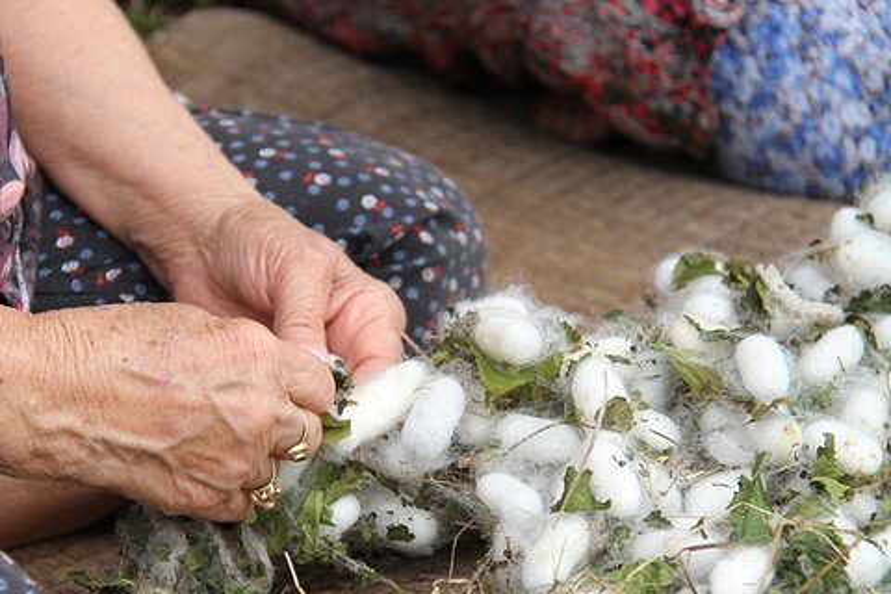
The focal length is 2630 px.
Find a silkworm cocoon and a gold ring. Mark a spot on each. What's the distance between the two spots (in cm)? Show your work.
Silkworm cocoon: at (381, 403), depth: about 93.9 cm
Gold ring: at (301, 444), depth: about 91.3 cm
Offset in the image plane: about 3.0 cm
Depth offset = 93.9 - 91.3 = 2.6 cm
Total distance = sqrt(offset in the image plane^2 + depth offset^2) = sqrt(3.0^2 + 2.6^2) = 4.0 cm
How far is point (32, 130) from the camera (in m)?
1.099
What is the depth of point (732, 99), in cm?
135.4
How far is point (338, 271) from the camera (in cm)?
102.7
